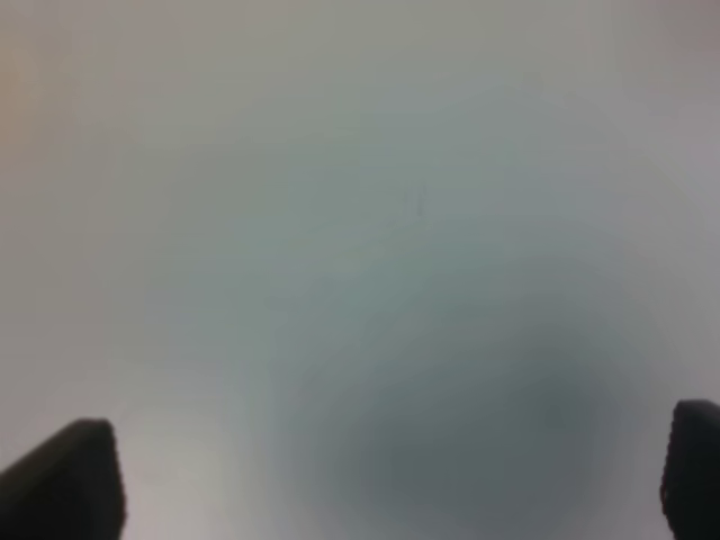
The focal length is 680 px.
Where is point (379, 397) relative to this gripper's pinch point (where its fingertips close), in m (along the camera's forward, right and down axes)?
(0.231, 0.007, 0.033)

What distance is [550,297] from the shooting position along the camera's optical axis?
0.374 m

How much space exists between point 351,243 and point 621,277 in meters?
0.152

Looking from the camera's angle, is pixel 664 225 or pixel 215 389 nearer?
pixel 215 389

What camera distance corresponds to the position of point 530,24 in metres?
0.418

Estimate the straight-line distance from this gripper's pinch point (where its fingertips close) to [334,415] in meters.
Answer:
0.231

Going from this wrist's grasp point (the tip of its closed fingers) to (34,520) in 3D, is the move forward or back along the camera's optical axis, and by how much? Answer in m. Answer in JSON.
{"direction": "back", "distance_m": 0.027}

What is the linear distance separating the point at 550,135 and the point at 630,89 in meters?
0.061

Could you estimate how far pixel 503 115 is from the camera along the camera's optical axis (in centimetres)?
40.0

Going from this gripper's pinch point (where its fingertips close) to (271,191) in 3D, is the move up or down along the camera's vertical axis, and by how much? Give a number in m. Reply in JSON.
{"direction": "up", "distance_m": 0.076}

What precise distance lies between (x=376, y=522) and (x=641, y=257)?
206 millimetres

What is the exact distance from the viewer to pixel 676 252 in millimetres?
387

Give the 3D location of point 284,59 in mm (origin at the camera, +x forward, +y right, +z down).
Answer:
(396, -43, -125)

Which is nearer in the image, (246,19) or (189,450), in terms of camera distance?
(189,450)

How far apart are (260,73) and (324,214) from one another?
9.2 cm

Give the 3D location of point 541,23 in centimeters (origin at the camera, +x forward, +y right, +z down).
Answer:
(41.9, 11.3, -15.4)

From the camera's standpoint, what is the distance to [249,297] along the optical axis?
35.9 centimetres

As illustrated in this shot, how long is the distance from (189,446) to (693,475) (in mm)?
270

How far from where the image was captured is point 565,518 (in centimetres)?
34.3

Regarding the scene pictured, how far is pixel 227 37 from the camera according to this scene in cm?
39.5

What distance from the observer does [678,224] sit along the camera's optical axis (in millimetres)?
392

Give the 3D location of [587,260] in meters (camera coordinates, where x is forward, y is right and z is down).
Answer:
(0.381, 0.129, -0.008)

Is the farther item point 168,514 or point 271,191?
point 271,191

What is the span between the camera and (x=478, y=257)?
0.376 meters

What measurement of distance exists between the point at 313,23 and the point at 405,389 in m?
0.221
